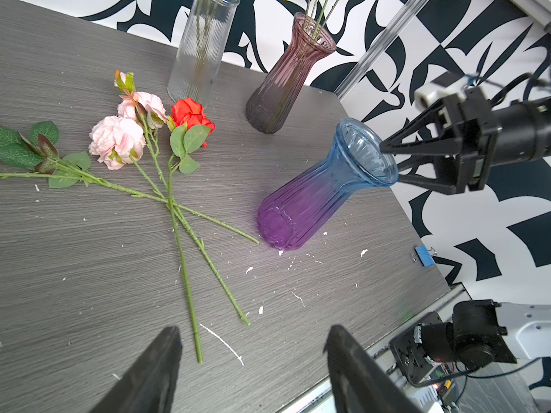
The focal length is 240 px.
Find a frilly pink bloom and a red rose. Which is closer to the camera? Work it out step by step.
Frilly pink bloom: at (118, 144), depth ~ 34.5 cm
Red rose: at (186, 110), depth ~ 41.8 cm
Depths: 34.5 < 41.8
Answer: frilly pink bloom
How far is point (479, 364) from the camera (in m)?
0.391
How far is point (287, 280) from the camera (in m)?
0.422
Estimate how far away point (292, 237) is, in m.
0.408
